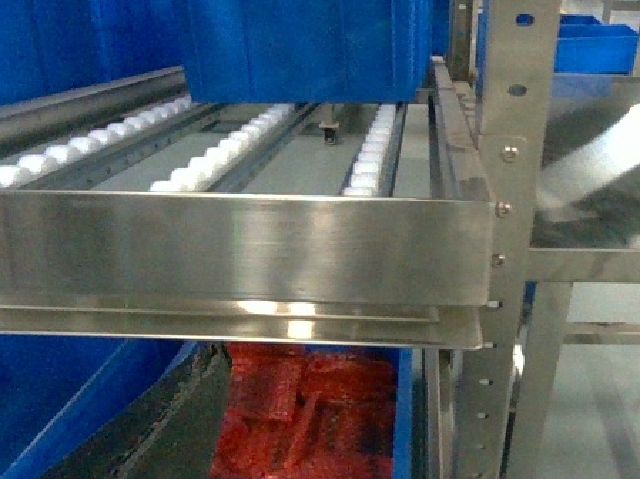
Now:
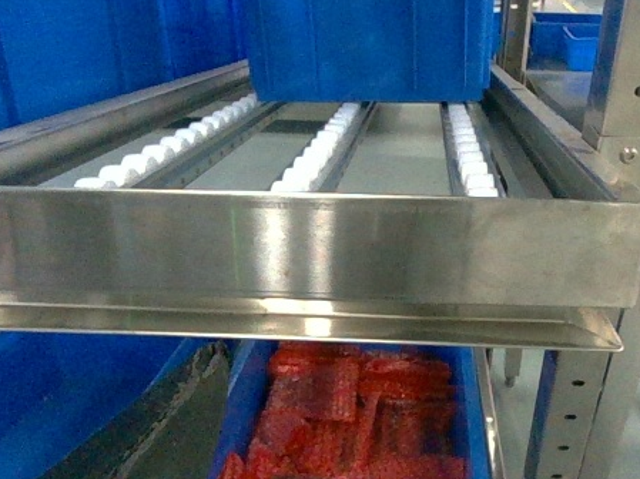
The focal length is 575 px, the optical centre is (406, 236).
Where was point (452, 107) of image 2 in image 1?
[382, 107]
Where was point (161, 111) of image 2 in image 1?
[86, 114]
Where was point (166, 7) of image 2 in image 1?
[100, 9]
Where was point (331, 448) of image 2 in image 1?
[265, 447]
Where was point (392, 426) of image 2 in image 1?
[331, 426]
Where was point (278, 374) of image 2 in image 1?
hidden
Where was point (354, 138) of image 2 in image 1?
[276, 139]
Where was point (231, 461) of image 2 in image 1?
hidden
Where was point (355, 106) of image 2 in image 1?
[286, 106]
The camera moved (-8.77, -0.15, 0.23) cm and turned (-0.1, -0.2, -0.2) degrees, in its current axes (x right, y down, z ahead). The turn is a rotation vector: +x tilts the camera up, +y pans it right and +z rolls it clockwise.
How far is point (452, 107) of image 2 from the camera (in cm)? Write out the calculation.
In image 1: (382, 107)
Lens distortion: small
Without the rotation = (382, 107) rotated by (0.1, 0.2, 0.2) degrees = (384, 106)
Disparity in x = 384 - 452 = -68 px
Pixels from centre = 384 - 406 = -22 px
Depth = (focal length · move right - pixels from centre · move ahead) / disparity = (575 · (-8.77) - (-22) · 0.23) / (-68) = (-5042.75 - (-5.06)) / (-68) = -5037.69 / (-68) = 74.1 cm
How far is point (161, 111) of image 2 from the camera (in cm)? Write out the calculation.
In image 1: (86, 114)
Lens distortion: small
Without the rotation = (86, 114) rotated by (0.1, 0.2, 0.2) degrees = (89, 112)
Disparity in x = 89 - 161 = -72 px
Pixels from centre = 89 - 406 = -317 px
Depth = (focal length · move right - pixels from centre · move ahead) / disparity = (575 · (-8.77) - (-317) · 0.23) / (-72) = (-5042.75 - (-72.91)) / (-72) = -4969.84 / (-72) = 69.0 cm
